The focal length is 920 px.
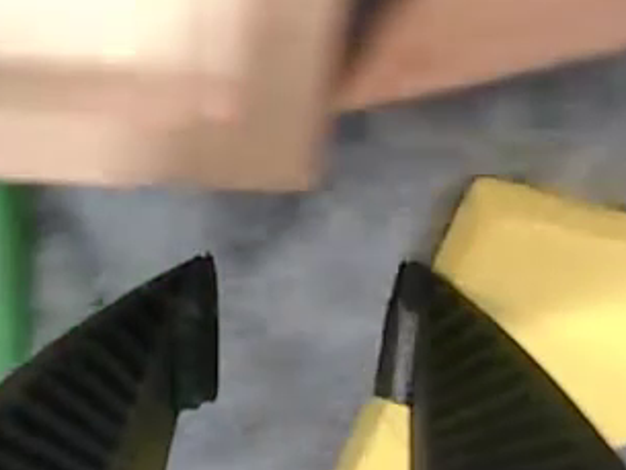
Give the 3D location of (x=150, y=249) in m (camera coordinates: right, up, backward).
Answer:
(-0.022, -0.002, -0.125)

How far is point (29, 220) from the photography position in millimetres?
121

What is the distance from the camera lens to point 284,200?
0.122m

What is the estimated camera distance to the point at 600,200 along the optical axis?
0.124 metres

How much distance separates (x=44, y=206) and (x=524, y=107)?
63 millimetres

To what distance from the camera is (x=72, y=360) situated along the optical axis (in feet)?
0.338

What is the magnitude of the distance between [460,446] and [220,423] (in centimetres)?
6.1

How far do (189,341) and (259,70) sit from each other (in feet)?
0.113

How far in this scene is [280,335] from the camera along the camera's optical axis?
137 millimetres

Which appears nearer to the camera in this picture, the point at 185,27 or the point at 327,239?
the point at 185,27

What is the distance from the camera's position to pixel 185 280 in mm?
117

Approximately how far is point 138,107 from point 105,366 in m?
0.029

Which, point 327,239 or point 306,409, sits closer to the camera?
point 327,239

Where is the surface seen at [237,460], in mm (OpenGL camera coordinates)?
(-12, -36, -155)

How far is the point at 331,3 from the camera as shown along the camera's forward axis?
95 millimetres

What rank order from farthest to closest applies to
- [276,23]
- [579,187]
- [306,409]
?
[306,409], [579,187], [276,23]

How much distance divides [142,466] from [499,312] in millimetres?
52

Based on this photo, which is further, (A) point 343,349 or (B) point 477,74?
(A) point 343,349

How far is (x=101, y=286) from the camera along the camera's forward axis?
129 mm

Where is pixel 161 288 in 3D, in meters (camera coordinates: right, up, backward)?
(-0.019, -0.007, -0.115)

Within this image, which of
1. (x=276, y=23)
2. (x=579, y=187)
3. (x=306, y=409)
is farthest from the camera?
(x=306, y=409)

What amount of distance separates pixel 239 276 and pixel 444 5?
2.04 inches

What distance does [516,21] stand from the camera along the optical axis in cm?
9.6
